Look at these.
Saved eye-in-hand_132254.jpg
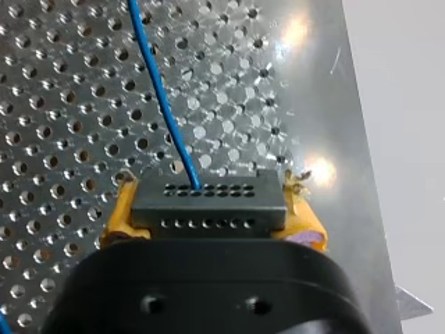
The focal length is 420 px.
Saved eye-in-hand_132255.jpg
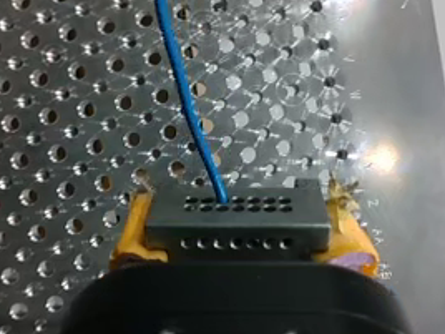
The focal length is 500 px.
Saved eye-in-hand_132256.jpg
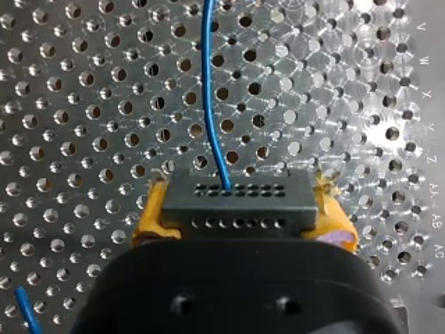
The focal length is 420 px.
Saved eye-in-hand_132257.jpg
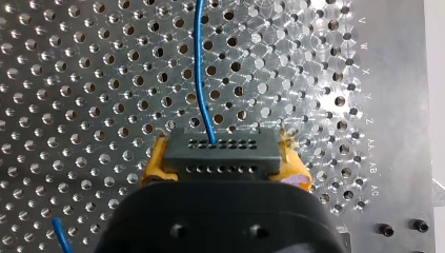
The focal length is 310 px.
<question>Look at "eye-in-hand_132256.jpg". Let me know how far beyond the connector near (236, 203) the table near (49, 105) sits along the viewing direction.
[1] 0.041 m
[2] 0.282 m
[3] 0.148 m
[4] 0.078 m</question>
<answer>[3]</answer>
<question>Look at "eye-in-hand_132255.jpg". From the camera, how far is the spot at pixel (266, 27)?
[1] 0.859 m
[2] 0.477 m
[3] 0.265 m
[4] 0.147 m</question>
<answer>[3]</answer>
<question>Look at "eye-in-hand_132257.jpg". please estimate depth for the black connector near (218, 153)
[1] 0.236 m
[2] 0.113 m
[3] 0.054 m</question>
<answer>[2]</answer>
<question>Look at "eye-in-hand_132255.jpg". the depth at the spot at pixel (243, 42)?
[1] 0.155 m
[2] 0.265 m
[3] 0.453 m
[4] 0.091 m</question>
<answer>[2]</answer>
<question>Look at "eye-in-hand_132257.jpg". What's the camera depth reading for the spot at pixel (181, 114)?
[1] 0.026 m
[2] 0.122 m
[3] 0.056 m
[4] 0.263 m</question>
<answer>[4]</answer>
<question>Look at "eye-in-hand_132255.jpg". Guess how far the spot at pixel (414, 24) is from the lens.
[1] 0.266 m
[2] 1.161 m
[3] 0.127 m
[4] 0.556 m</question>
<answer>[1]</answer>
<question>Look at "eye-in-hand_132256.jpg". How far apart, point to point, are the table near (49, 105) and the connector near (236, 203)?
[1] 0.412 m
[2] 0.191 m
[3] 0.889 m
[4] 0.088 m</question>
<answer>[2]</answer>
